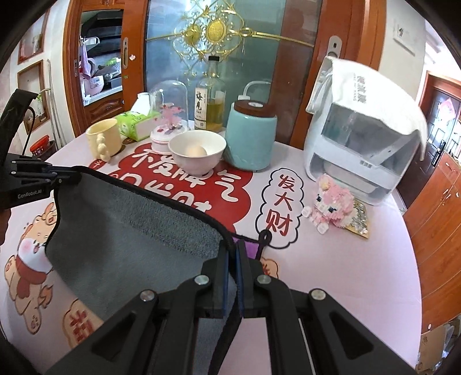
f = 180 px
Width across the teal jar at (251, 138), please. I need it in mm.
101 mm.

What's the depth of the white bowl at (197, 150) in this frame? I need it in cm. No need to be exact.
33 cm.

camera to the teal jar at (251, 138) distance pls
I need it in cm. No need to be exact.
32 cm.

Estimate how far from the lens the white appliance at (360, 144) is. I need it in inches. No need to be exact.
11 in.

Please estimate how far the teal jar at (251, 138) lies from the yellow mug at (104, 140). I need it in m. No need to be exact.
0.33 m.

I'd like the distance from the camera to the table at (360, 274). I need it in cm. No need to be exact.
22 cm.

